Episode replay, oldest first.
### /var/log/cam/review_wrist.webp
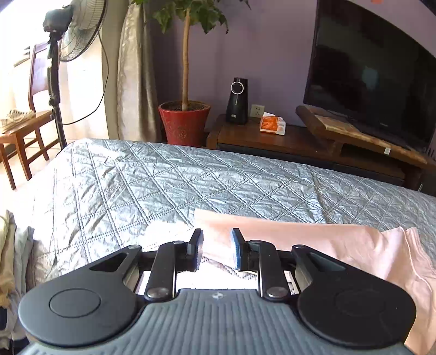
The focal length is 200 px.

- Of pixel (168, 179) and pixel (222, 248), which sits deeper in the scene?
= pixel (168, 179)
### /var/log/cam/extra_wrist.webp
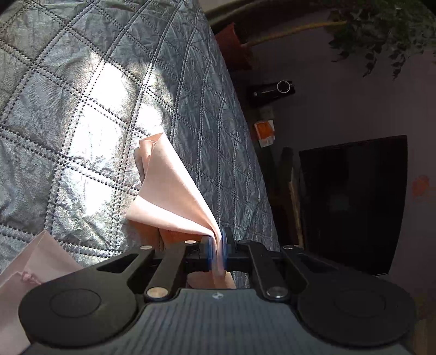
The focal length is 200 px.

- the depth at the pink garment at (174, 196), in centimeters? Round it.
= 15
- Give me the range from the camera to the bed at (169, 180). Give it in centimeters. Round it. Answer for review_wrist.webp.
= 37
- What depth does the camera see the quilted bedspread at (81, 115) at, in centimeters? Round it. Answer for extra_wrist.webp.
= 11
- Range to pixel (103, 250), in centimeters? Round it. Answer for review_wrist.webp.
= 23
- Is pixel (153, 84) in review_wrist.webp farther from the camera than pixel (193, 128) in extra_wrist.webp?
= Yes
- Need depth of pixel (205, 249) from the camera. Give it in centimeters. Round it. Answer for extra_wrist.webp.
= 10
